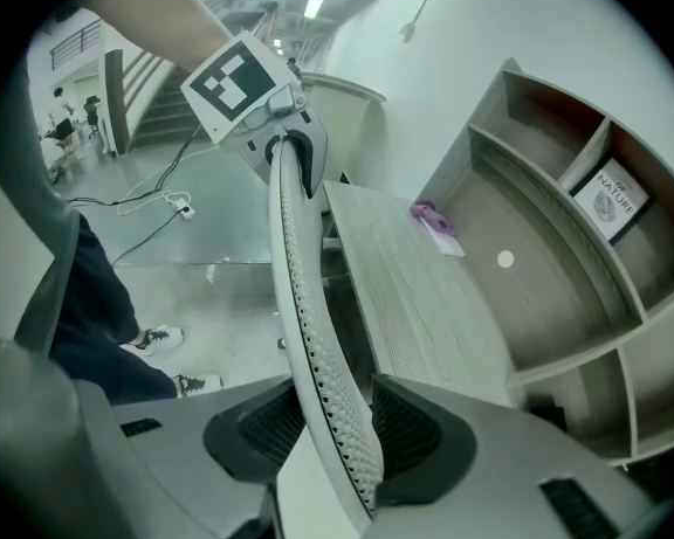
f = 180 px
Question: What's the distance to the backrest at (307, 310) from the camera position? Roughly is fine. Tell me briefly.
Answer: In camera coordinates, the backrest at (307, 310) has a depth of 9 centimetres.

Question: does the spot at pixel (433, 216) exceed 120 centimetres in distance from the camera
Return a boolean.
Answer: false

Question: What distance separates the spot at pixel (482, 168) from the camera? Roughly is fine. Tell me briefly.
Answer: In camera coordinates, the spot at pixel (482, 168) has a depth of 45 centimetres.

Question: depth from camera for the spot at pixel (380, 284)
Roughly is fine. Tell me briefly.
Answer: The spot at pixel (380, 284) lies at roughly 34 centimetres from the camera.

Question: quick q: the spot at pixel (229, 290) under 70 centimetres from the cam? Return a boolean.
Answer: false

